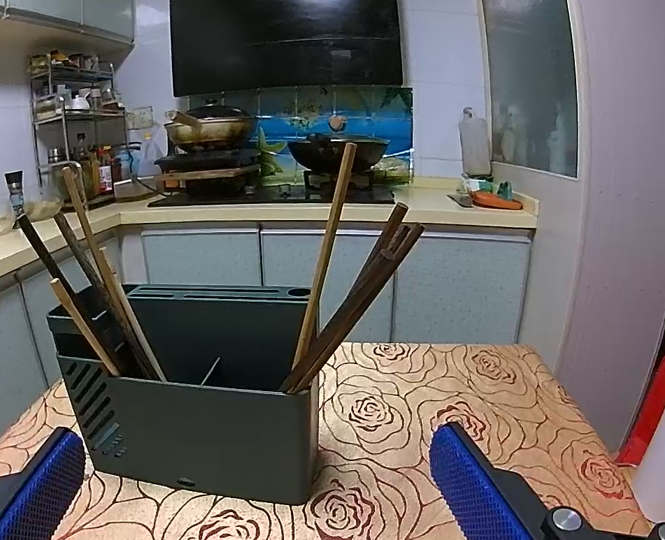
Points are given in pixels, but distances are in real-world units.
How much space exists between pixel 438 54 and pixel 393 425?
147.0 cm

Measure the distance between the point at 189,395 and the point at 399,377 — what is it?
0.295 meters

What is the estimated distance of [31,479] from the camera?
6.4cm

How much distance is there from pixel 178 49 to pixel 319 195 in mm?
822

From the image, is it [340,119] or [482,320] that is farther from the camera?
[340,119]

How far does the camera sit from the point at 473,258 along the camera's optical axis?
1.116m

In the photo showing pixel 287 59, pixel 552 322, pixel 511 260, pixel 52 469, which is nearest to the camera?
pixel 52 469

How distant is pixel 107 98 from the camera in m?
1.420

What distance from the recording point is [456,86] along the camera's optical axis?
1.491m

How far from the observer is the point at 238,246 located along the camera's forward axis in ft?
3.813

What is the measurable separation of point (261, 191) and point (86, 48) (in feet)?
3.068

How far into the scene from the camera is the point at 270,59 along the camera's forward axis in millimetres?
1410

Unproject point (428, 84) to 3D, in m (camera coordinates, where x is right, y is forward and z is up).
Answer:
(0.381, 1.500, 0.698)

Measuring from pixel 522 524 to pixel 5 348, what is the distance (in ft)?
3.164

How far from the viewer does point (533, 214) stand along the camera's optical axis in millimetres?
1072

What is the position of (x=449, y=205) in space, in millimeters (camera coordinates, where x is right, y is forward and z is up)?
(336, 1186, 184)

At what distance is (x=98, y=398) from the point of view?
11.62 inches

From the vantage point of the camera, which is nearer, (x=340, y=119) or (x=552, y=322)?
(x=552, y=322)

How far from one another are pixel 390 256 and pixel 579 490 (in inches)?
11.44

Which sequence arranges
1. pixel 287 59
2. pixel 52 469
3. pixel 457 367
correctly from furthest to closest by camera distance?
pixel 287 59, pixel 457 367, pixel 52 469

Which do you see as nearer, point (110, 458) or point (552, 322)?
point (110, 458)

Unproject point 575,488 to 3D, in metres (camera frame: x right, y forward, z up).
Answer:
(0.235, 0.314, -0.189)

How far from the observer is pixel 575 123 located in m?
0.800
